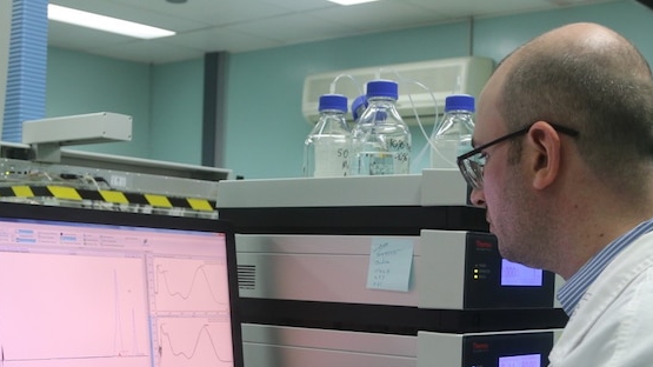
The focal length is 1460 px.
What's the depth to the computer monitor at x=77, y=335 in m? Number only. 1.82
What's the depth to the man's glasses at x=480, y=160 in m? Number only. 1.66
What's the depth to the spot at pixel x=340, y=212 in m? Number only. 2.05
